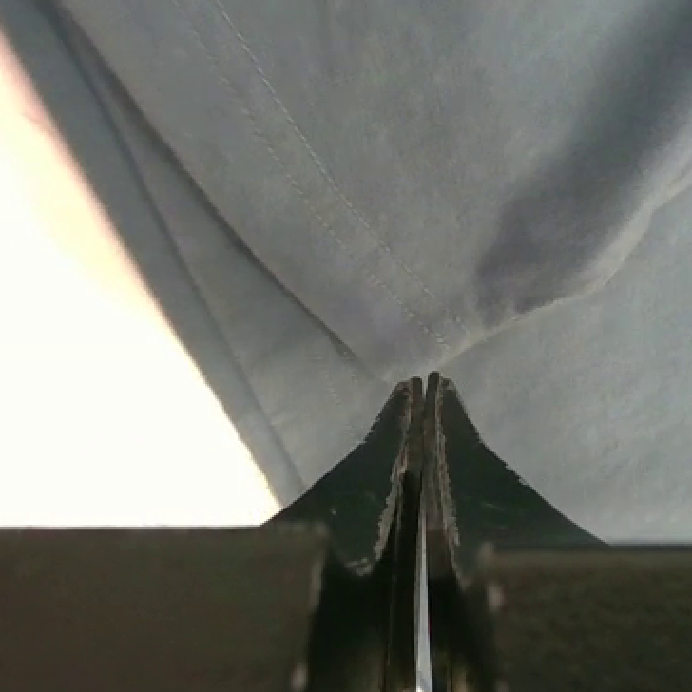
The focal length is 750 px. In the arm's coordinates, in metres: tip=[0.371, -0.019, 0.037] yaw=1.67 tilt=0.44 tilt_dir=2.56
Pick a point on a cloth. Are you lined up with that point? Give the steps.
Cloth: at (573, 128)
Where the gripper would land: (388, 322)
Error right in the picture ~ 0.042 m
Error up in the picture ~ 0.042 m
Picture right, in the arm's axes = (cos(yaw), sin(yaw)) = (cos(1.67), sin(1.67)) = (-0.099, 0.995)
Picture up, in the arm's axes = (-sin(yaw), cos(yaw)) = (-0.995, -0.099)
Move = error right * picture right + error up * picture up = 0.042 * (-0.099, 0.995) + 0.042 * (-0.995, -0.099) = (-0.046, 0.038) m
Target = tip + move = (0.371, -0.019) + (-0.046, 0.038) = (0.325, 0.019) m
Length of the move = sqrt((-0.046)**2 + 0.038**2) = 0.060 m
Lined up (within 0.02 m)? 0.060 >= 0.02, so no
